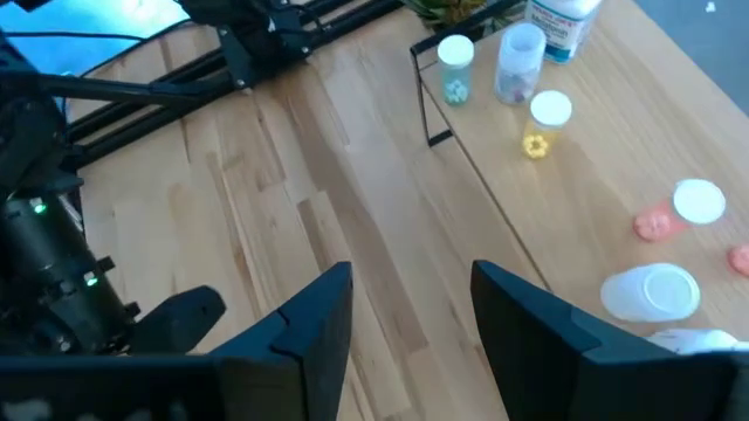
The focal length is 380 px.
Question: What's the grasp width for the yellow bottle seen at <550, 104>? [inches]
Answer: 0.9 in

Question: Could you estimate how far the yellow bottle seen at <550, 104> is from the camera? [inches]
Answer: 10.1 in

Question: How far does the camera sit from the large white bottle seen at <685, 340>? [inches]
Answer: 8.4 in

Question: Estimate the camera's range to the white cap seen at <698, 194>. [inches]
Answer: 8.7 in

